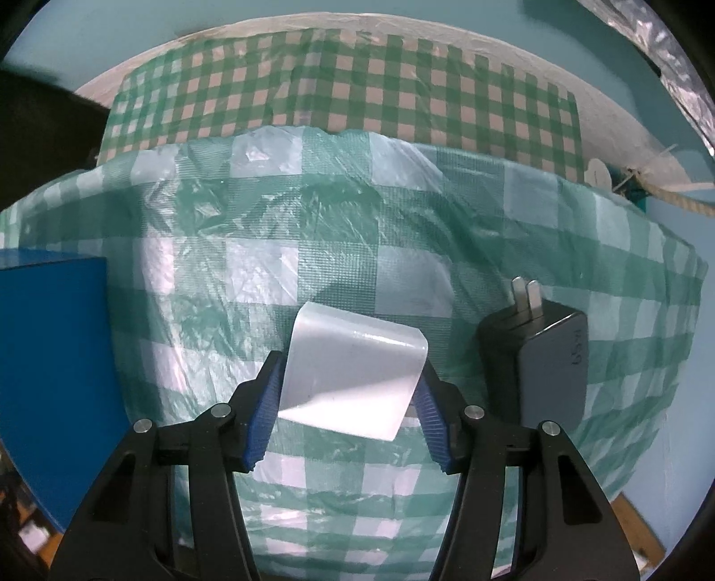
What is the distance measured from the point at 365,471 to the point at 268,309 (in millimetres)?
108

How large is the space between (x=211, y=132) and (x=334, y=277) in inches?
20.20

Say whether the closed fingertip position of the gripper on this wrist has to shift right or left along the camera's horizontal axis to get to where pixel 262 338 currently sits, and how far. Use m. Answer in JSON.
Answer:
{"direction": "left", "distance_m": 0.041}

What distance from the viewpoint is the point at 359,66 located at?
15.06 inches

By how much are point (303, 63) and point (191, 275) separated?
48.2cm

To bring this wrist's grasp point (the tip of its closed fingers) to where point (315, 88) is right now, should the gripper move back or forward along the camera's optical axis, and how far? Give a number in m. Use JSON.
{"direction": "forward", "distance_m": 0.260}

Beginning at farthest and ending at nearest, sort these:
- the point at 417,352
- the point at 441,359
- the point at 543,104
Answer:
1. the point at 543,104
2. the point at 441,359
3. the point at 417,352

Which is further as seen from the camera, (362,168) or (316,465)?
(316,465)

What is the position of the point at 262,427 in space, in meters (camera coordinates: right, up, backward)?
(-0.028, -0.046, -0.080)

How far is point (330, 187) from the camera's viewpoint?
112 mm

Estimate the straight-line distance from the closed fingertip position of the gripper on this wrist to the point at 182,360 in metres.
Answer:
0.09

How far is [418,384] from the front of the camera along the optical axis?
4.12 inches

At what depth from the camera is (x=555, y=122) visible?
372 millimetres

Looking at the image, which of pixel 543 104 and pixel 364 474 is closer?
pixel 364 474

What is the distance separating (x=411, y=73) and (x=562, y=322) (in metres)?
0.51

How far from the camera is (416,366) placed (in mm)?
102

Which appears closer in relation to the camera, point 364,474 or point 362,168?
point 362,168

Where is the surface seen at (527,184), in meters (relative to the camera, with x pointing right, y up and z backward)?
(0.089, 0.051, -0.107)

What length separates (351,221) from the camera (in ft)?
0.38

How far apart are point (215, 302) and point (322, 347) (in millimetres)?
60

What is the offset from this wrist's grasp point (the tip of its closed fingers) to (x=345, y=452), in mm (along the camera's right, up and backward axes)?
(-2, -53, -4)

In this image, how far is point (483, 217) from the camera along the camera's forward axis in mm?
111

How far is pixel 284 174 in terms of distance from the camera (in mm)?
112

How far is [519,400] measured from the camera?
0.280ft

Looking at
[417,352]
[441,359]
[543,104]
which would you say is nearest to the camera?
[417,352]

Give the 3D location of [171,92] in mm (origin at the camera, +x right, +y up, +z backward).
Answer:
(-399, 450, -414)

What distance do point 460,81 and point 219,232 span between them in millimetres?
533
